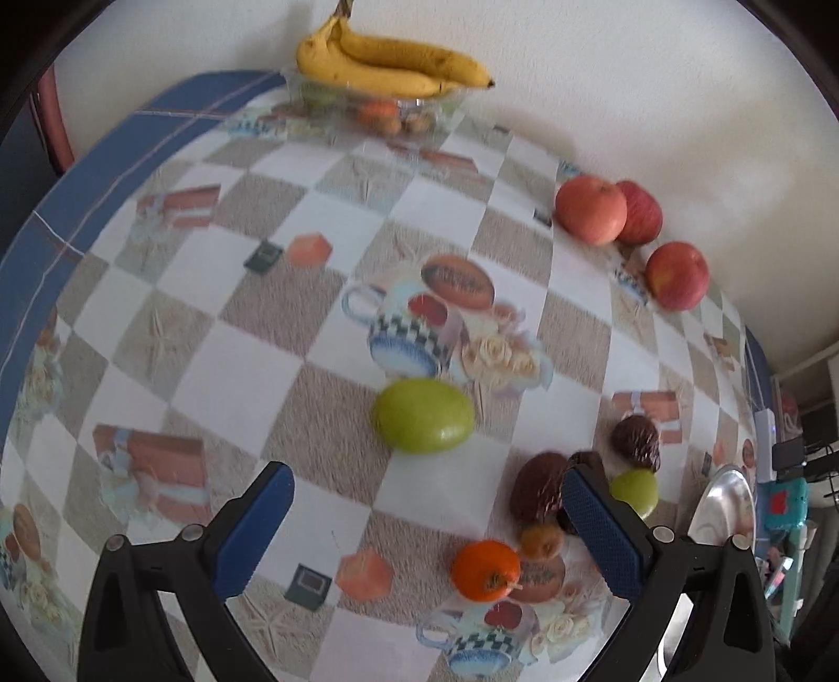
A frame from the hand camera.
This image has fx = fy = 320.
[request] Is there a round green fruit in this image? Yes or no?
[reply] yes
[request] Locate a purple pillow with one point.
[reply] I don't see the purple pillow anywhere in the frame.
